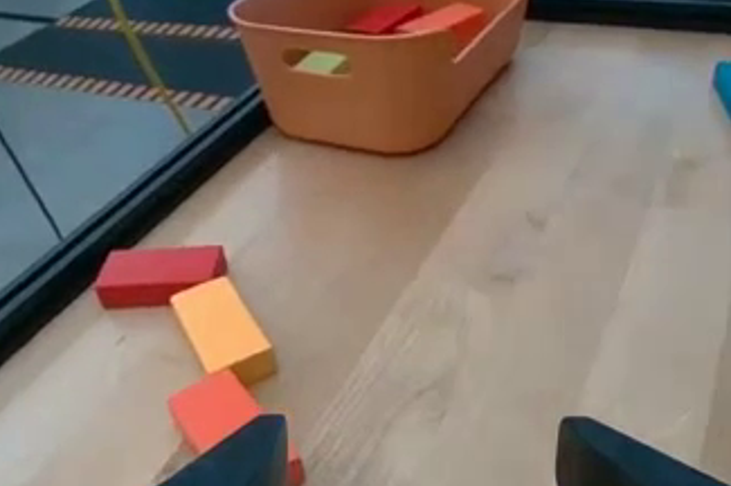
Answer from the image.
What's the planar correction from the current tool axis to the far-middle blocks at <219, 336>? 7.0 centimetres to the left, 5.6 centimetres down
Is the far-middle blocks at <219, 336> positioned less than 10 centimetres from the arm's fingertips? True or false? false
